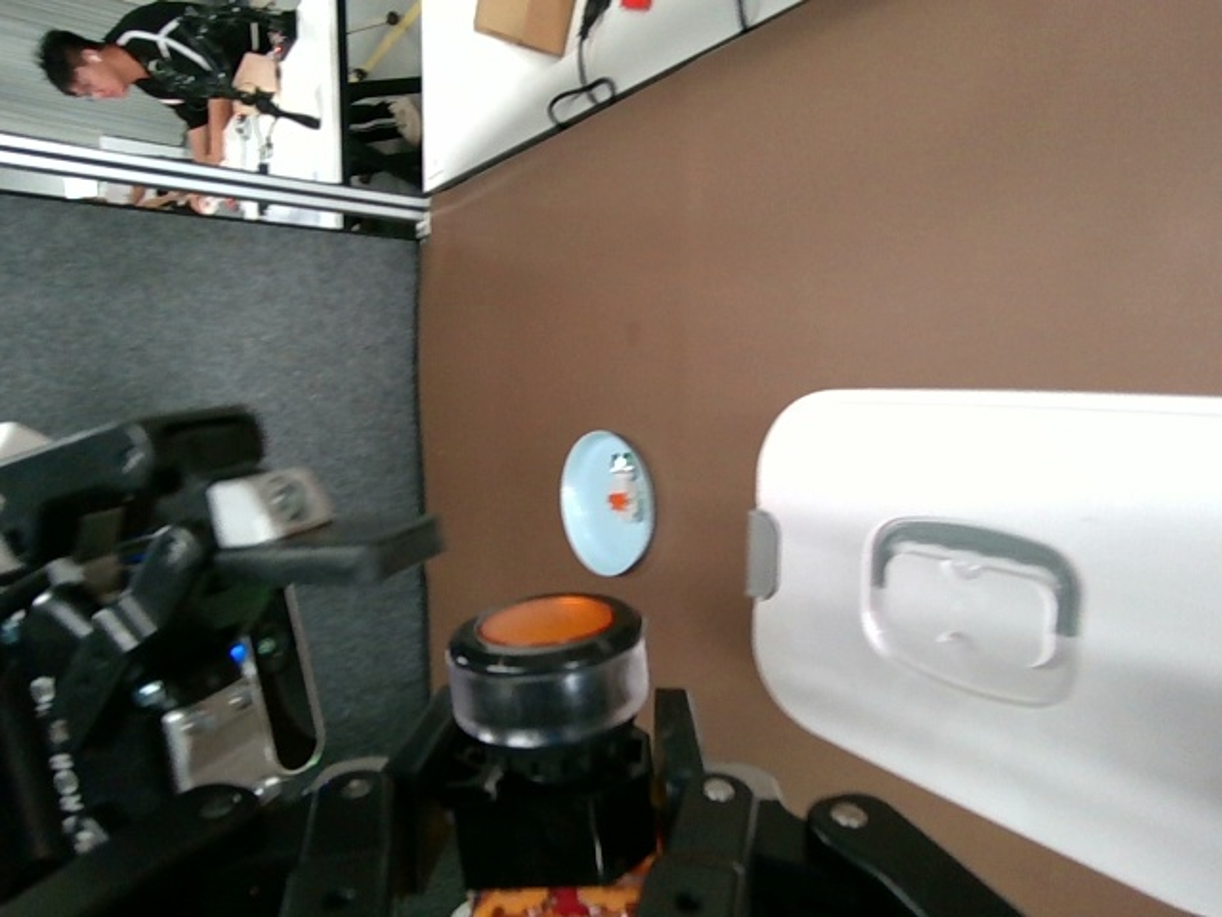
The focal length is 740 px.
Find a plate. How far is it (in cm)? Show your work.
Pixel: (604, 478)
Endpoints: (607, 432), (607, 575)
Span in pixels = 575 - 432 = 143 px
Real span: about 18.5 cm
Distance from the camera = focal length * real span / span in pixels = 740 * 18.5 / 143 = 95.7 cm
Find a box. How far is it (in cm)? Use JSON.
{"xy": [545, 33], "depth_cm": 97.9}
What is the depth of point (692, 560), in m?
0.836
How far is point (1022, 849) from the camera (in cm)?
54.7
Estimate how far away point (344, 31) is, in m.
1.970
